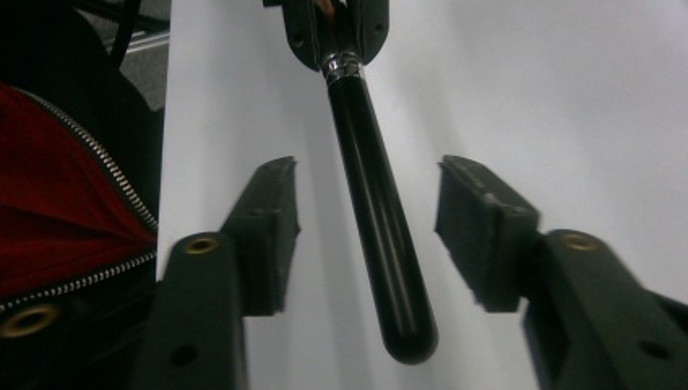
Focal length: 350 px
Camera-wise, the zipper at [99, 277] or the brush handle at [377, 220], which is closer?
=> Should be the brush handle.
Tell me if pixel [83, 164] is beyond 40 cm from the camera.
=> no
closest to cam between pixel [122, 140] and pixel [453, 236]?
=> Pixel [453, 236] is the nearer one.
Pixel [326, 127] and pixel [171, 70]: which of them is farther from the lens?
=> Pixel [171, 70].
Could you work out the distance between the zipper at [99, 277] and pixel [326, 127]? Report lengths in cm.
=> Around 13.0 cm, point to point.
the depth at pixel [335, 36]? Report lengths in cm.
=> 10.4 cm from the camera.
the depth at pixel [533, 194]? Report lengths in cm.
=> Looks like 15.0 cm.
